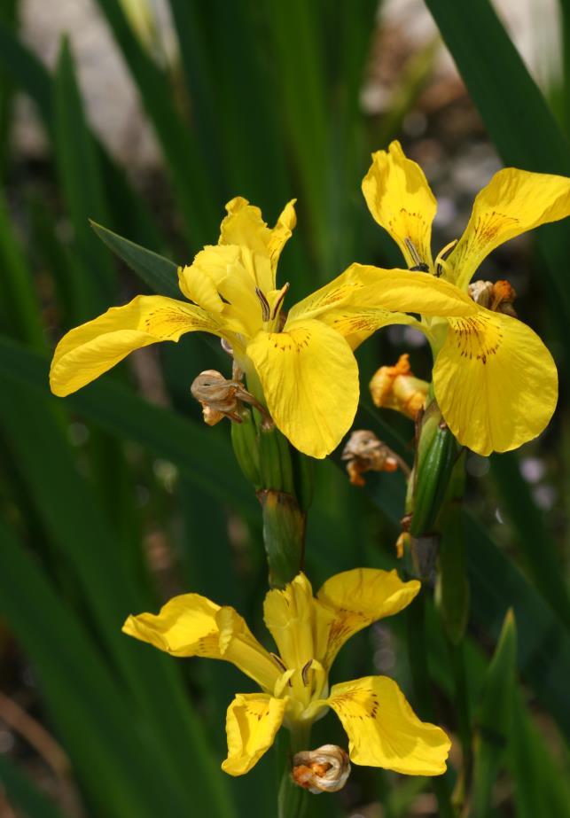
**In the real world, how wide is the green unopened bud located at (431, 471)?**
0.3 in

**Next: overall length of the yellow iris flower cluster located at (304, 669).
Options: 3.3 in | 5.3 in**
3.3 in

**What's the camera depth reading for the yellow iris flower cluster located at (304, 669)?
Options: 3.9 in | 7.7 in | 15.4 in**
15.4 in

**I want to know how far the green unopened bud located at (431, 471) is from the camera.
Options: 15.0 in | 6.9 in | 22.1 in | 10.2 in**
15.0 in

